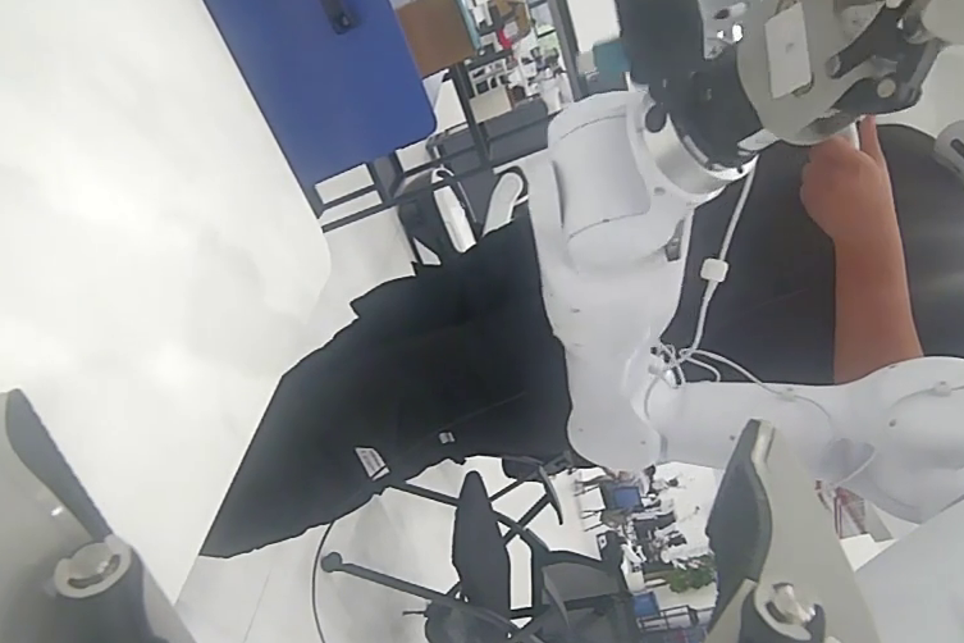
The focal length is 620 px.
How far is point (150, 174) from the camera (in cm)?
41.9
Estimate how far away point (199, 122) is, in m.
0.501
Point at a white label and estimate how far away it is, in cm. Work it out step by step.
Position in the image: (787, 31)
Edges: (782, 11), (792, 91)
Apparent size = √((792 − 782)² + (91 − 11)²) = 81 px
Physical size ≈ 4.0 cm
Depth = focal length × physical size ÷ apparent size = 620 × 4.0 ÷ 81 = 30.6 cm
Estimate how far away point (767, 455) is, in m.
0.112
